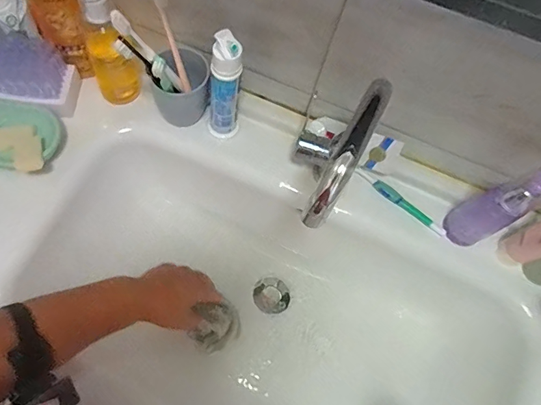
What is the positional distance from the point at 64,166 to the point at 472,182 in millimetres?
568

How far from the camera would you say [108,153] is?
0.60 m

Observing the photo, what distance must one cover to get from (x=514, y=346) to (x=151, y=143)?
1.911ft

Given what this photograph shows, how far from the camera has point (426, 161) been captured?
58.6 centimetres

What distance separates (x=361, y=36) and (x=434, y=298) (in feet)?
1.29

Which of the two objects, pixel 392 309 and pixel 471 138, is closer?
pixel 471 138

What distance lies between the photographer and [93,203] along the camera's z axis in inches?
22.92

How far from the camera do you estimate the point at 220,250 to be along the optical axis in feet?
2.14

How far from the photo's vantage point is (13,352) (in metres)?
0.35

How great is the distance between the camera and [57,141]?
57.4 centimetres

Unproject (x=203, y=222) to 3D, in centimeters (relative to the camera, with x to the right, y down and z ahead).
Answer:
(-10.6, 3.1, 63.7)

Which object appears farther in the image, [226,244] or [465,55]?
[226,244]

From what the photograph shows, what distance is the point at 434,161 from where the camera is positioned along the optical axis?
582 mm

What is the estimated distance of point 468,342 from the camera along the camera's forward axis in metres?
0.61

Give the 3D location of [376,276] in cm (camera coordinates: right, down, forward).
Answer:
(16.5, 11.7, 67.0)

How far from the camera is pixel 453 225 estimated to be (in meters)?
0.58

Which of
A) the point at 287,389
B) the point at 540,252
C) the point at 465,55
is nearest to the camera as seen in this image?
the point at 465,55

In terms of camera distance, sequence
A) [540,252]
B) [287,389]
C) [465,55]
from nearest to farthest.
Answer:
[465,55], [540,252], [287,389]

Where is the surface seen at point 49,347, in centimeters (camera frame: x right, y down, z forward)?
(-22.8, 15.0, 39.8)

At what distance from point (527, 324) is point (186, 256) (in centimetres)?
47.6

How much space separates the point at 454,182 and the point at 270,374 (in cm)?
38.1

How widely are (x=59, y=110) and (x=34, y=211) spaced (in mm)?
154

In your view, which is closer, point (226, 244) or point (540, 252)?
point (540, 252)
